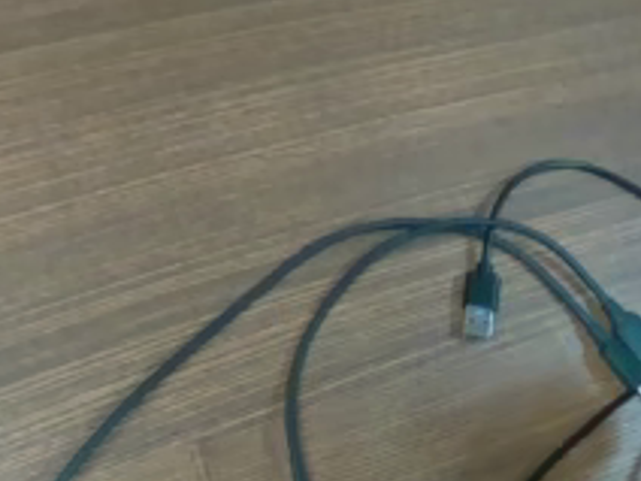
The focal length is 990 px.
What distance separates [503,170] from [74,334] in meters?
0.21

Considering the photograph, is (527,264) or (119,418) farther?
(527,264)

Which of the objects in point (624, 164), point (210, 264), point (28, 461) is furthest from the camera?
point (624, 164)

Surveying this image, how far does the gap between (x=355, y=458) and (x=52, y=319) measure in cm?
13.4

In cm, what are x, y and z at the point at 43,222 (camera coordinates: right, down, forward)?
(-11.4, -0.7, 39.8)

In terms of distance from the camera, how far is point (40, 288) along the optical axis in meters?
0.39

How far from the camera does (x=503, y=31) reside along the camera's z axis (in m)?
0.50

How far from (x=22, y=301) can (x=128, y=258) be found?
46 millimetres

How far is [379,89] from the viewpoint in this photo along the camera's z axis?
1.527 feet

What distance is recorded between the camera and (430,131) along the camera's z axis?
465mm

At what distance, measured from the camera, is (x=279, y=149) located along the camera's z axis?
17.31 inches

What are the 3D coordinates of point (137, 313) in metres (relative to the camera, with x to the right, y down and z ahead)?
(-0.075, 0.030, 0.396)

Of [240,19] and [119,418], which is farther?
[240,19]

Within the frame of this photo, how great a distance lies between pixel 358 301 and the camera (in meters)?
0.42

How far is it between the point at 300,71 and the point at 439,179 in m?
0.08

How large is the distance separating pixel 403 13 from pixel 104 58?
149mm

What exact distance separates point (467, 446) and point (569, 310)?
0.275 ft

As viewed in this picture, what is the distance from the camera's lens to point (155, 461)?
0.38 metres

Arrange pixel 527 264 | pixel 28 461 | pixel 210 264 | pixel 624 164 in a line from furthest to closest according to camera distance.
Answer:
1. pixel 624 164
2. pixel 527 264
3. pixel 210 264
4. pixel 28 461

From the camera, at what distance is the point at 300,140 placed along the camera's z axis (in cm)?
44.4

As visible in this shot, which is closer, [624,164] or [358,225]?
[358,225]

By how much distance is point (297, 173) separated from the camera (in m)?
0.44

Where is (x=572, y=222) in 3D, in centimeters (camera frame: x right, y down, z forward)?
(11.8, -0.8, 46.9)
